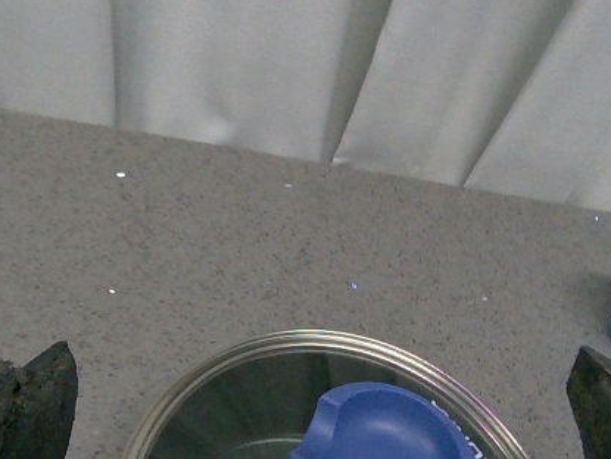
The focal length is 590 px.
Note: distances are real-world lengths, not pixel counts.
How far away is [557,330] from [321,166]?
0.235 metres

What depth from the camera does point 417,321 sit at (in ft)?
1.362

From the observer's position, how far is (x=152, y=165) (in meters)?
0.486

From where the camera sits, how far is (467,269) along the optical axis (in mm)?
470

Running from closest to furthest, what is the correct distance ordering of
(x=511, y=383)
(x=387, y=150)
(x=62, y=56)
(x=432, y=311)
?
(x=511, y=383), (x=432, y=311), (x=62, y=56), (x=387, y=150)

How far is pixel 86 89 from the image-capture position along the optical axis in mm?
491

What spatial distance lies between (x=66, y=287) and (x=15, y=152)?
0.158 metres

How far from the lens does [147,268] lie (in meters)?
0.397

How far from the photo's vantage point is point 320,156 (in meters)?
0.537

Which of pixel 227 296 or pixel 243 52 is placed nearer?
pixel 227 296

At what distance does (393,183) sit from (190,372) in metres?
0.349

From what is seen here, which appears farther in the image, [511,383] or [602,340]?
[602,340]

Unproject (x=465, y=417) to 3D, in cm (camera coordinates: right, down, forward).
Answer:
(6.7, 7.9, 24.9)

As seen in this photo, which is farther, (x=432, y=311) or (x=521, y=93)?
(x=521, y=93)

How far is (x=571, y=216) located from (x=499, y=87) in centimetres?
14.6

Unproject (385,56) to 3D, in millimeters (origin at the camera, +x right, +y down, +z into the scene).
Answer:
(60, -131, 458)

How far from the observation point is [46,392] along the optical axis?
0.081 meters

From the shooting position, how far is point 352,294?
0.421 meters

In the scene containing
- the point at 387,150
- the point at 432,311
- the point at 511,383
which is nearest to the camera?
the point at 511,383

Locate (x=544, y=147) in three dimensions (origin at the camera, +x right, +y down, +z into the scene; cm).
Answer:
(20.4, -7.0, 52.3)

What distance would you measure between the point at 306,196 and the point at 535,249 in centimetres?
19.8

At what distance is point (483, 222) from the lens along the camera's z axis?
1.715 ft

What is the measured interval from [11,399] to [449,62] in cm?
45.1
